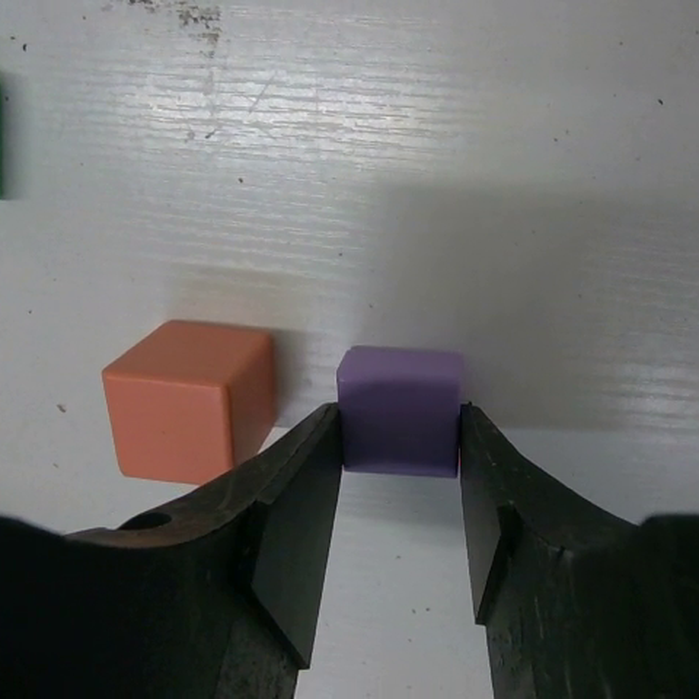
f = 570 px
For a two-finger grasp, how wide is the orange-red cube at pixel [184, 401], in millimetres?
41 mm

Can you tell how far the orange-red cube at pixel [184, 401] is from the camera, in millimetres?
125 mm

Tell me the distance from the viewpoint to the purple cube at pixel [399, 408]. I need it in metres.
0.137 m

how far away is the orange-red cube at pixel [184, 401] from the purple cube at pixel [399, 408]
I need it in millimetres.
49 mm

